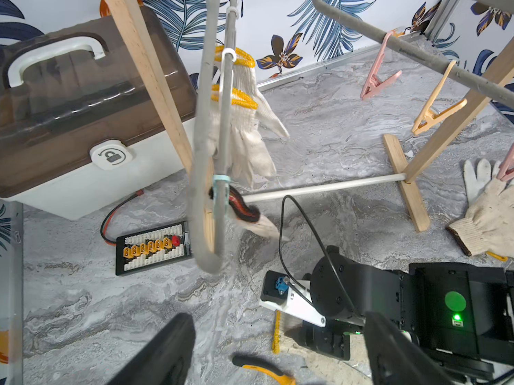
### What left-right shift would put the TCP in line with the brown-lidded box at pixel (61,107), in m?
Left by 0.290 meters

### How far should I advance the hand so its fingertips are level with the connector board at pixel (153,247), in m?
About 0.278 meters

### What is the projected distance from the fingertips to the brown-lidded box at pixel (61,107) along the approach direction, in m?
About 0.260 meters

### Which way should the end effector shift to line up with the connector board at pixel (153,247), left or right?
Left

